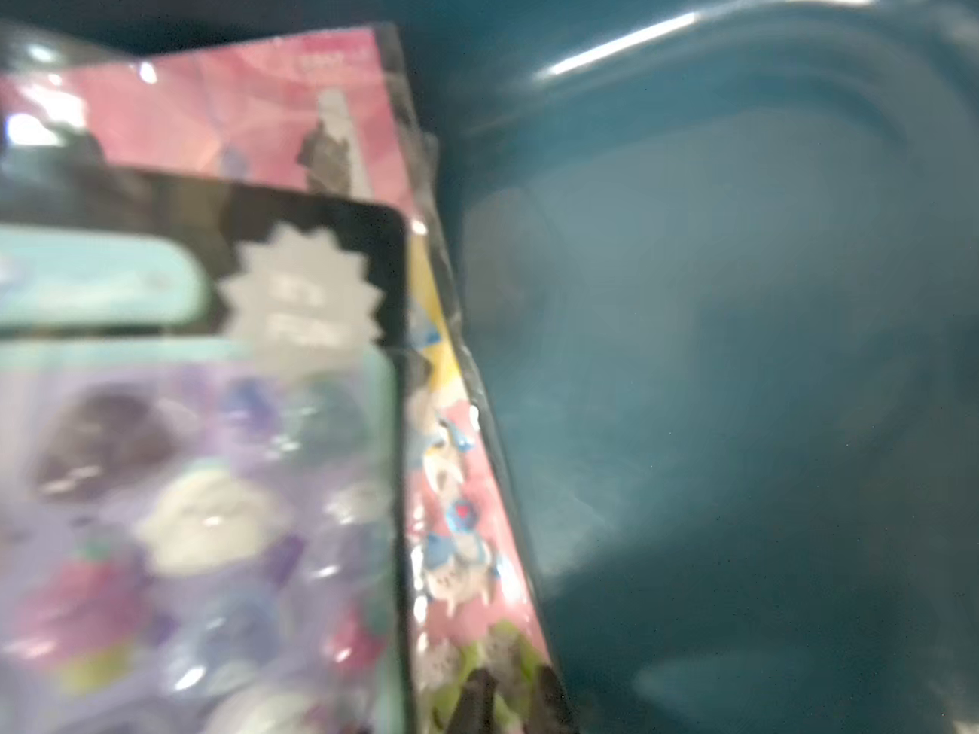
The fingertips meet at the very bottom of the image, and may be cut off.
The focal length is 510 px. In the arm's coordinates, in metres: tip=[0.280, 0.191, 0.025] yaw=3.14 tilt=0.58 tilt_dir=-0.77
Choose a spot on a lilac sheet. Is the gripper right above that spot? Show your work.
Lilac sheet: pixel (110, 558)
Where the gripper would land: (519, 702)
Error right in the image ~ -0.040 m
Error up in the image ~ 0.034 m
Image right, in the arm's axes = (cos(yaw), sin(yaw)) = (cos(3.14), sin(3.14)) = (-1.000, 0.002)
Image up, in the arm's axes = (-sin(yaw), cos(yaw)) = (-0.002, -1.000)
Move = error right * image right + error up * image up = -0.040 * (-1.000, 0.002) + 0.034 * (-0.002, -1.000) = (0.040, -0.034) m
Target = tip + move = (0.280, 0.191) + (0.040, -0.034) = (0.320, 0.157) m
Distance to move = sqrt(0.040**2 + (-0.034)**2) = 0.052 m
Lined up (within 0.02 m)? 0.052 >= 0.02, so no
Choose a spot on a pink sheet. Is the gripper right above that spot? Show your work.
Pink sheet: pixel (462, 519)
Where the gripper would land: (519, 702)
Error right in the image ~ -0.013 m
Error up in the image ~ 0.031 m
Image right, in the arm's axes = (cos(yaw), sin(yaw)) = (cos(3.14), sin(3.14)) = (-1.000, 0.002)
Image up, in the arm's axes = (-sin(yaw), cos(yaw)) = (-0.002, -1.000)
Move = error right * image right + error up * image up = -0.013 * (-1.000, 0.002) + 0.031 * (-0.002, -1.000) = (0.013, -0.031) m
Target = tip + move = (0.280, 0.191) + (0.013, -0.031) = (0.293, 0.160) m
Distance to move = sqrt(0.013**2 + (-0.031)**2) = 0.034 m
Lined up (within 0.02 m)? 0.034 >= 0.02, so no
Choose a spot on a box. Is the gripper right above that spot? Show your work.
Box: pixel (815, 363)
Where the gripper would land: (519, 702)
Error right in the image ~ 0.047 m
Error up in the image ~ 0.060 m
Image right, in the arm's axes = (cos(yaw), sin(yaw)) = (cos(3.14), sin(3.14)) = (-1.000, 0.002)
Image up, in the arm's axes = (-sin(yaw), cos(yaw)) = (-0.002, -1.000)
Move = error right * image right + error up * image up = 0.047 * (-1.000, 0.002) + 0.060 * (-0.002, -1.000) = (-0.047, -0.060) m
Target = tip + move = (0.280, 0.191) + (-0.047, -0.060) = (0.233, 0.131) m
Distance to move = sqrt((-0.047)**2 + (-0.060)**2) = 0.076 m
Lined up (within 0.02 m)? 0.076 >= 0.02, so no
